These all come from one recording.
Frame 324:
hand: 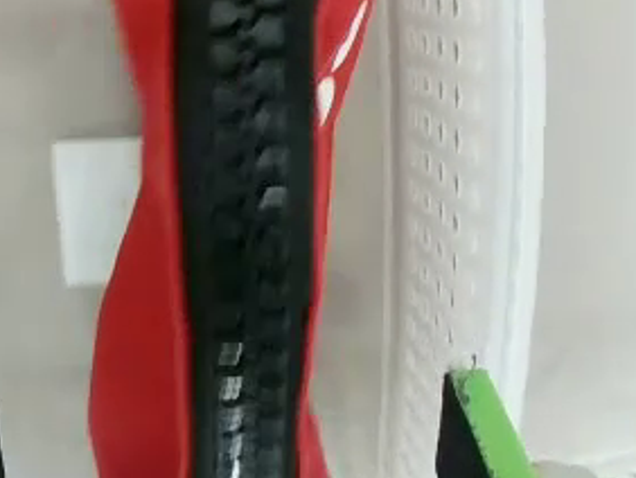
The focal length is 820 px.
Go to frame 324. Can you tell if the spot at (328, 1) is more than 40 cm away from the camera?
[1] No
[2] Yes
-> 1
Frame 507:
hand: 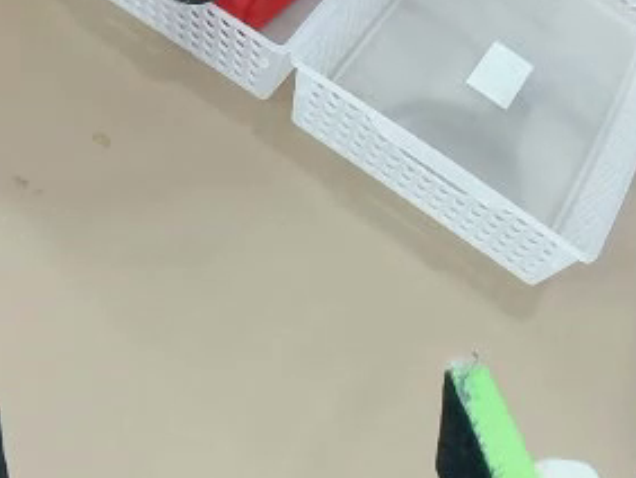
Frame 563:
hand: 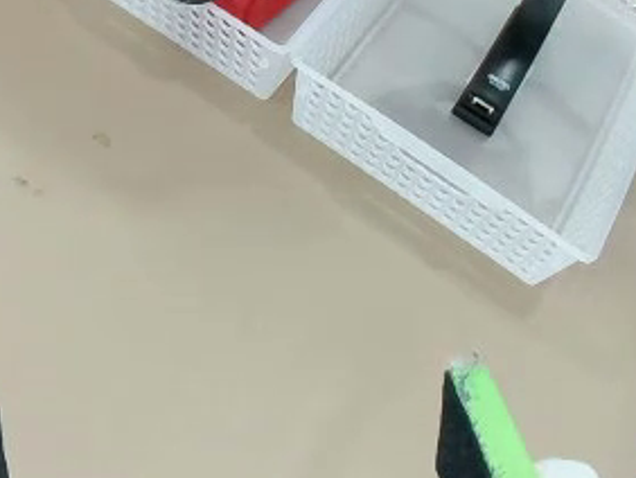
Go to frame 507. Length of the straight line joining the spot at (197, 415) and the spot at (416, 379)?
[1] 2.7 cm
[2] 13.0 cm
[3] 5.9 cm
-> 2
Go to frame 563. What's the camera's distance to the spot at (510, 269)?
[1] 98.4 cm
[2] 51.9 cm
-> 2
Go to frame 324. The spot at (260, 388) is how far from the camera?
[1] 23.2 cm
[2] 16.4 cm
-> 2
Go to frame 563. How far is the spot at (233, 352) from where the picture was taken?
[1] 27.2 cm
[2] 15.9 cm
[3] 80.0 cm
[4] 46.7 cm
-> 4
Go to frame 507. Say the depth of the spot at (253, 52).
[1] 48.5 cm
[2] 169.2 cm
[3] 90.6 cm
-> 1
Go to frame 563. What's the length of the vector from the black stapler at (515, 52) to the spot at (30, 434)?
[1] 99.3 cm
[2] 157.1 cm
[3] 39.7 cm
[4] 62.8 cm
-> 3
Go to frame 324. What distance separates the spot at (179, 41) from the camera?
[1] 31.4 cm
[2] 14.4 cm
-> 2
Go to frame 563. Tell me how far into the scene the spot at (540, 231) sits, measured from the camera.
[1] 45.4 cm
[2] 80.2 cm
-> 1
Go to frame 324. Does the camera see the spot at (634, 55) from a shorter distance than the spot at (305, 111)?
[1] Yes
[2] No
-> 2
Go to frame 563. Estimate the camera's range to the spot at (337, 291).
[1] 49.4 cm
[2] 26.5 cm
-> 1
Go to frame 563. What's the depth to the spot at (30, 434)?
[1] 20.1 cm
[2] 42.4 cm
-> 2
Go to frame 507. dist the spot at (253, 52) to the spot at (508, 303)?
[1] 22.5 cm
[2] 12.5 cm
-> 1
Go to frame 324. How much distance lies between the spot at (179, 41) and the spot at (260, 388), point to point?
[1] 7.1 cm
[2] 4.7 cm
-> 1
